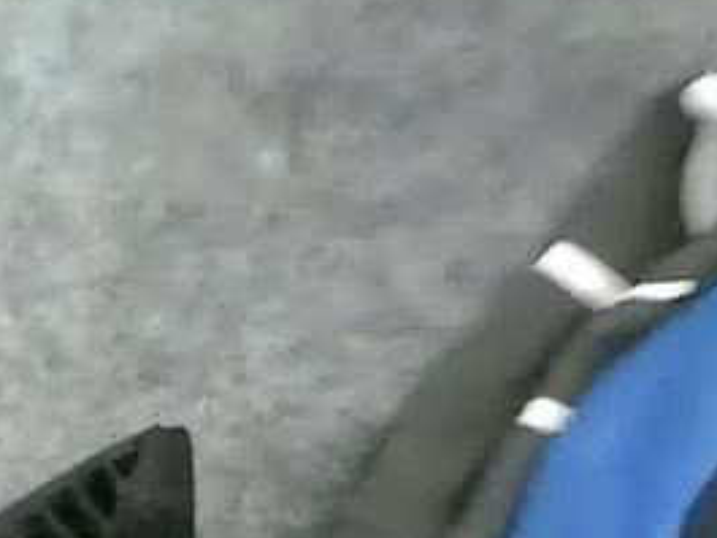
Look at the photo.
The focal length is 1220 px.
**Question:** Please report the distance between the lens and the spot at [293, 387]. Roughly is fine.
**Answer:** 180mm

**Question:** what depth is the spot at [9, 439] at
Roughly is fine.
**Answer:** 173mm

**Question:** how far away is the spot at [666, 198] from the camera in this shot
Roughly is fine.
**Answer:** 186mm

